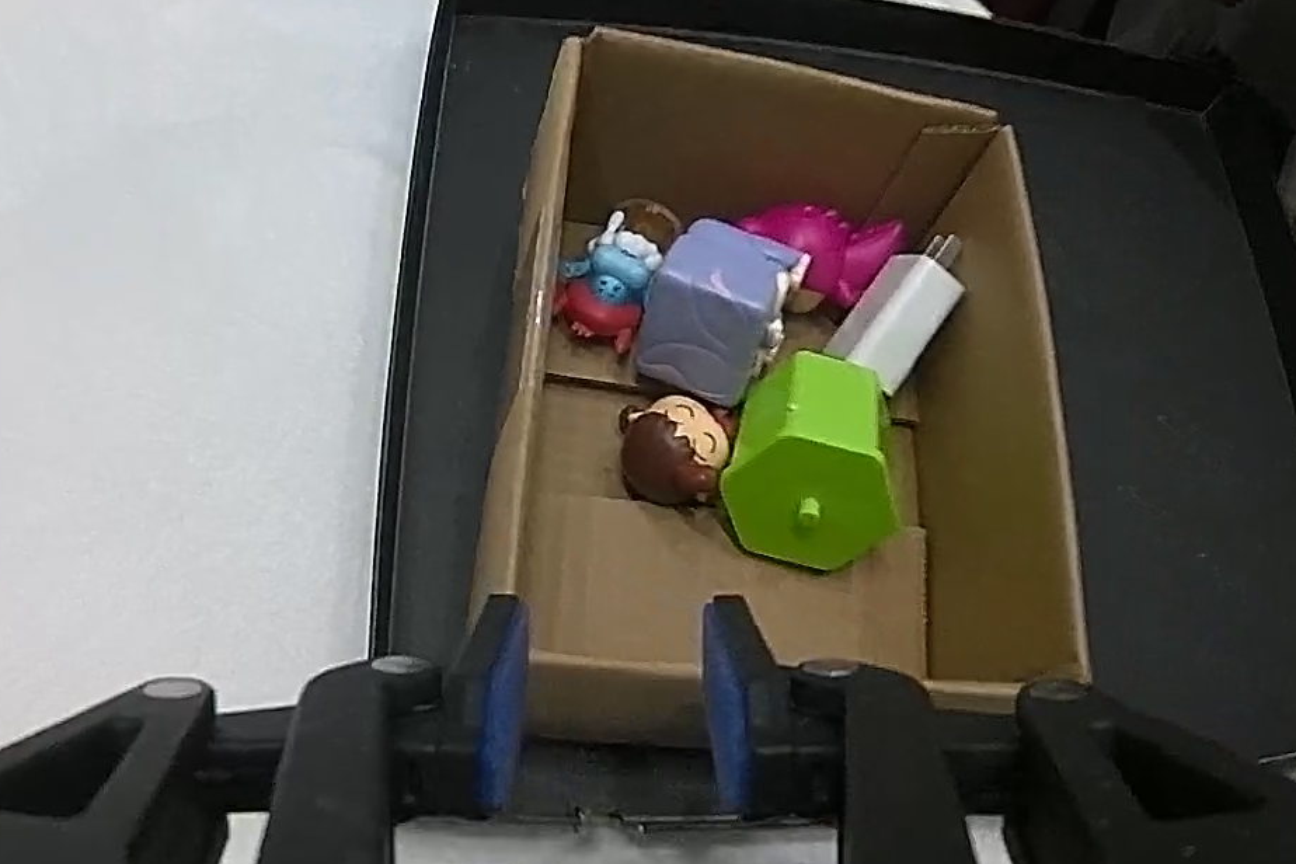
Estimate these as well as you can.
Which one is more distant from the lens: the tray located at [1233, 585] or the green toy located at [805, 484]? The tray
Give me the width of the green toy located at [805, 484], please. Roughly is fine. Approx. 46 millimeters
